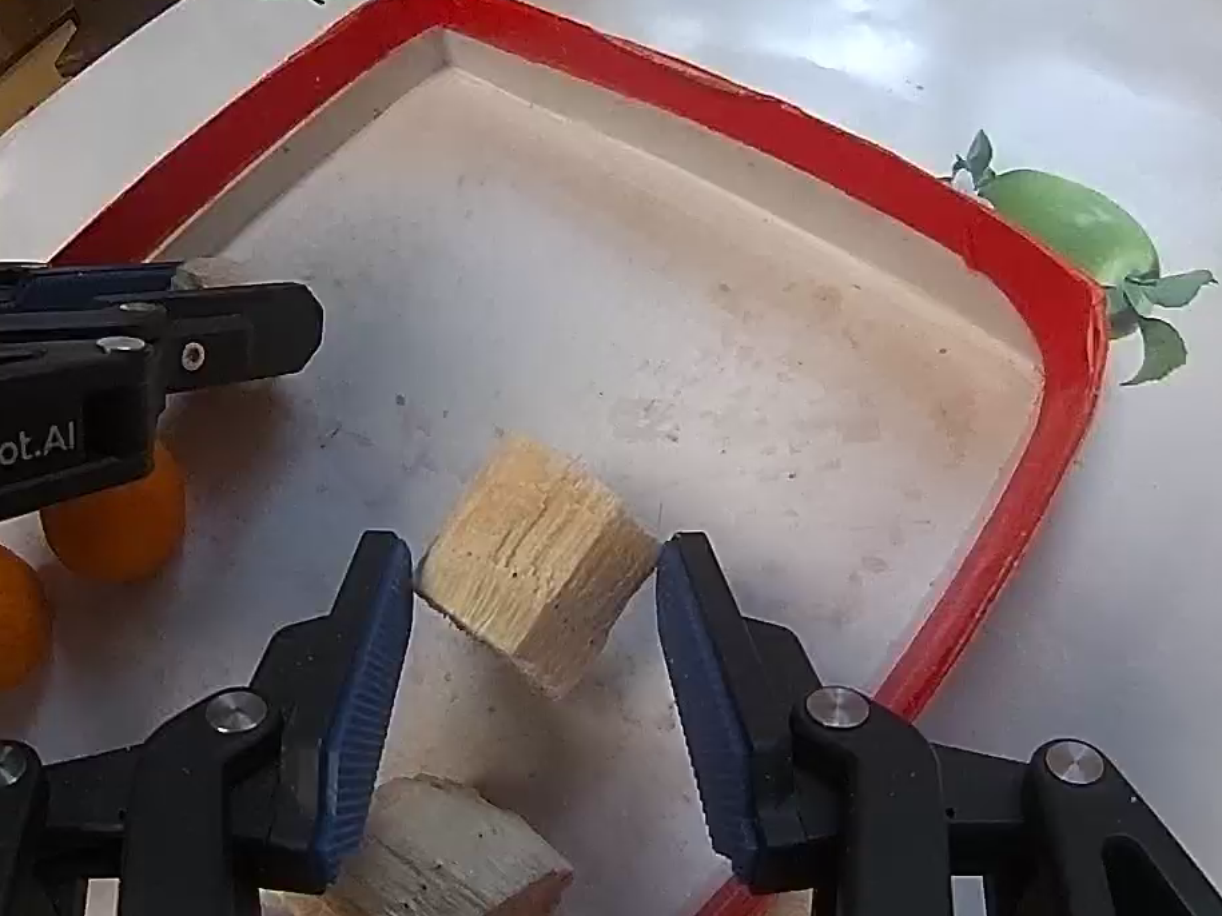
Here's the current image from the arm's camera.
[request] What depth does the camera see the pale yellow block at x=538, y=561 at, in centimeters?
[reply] I'd estimate 12.1cm.
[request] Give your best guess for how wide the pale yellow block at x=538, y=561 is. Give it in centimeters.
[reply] Somewhere near 3.1cm.
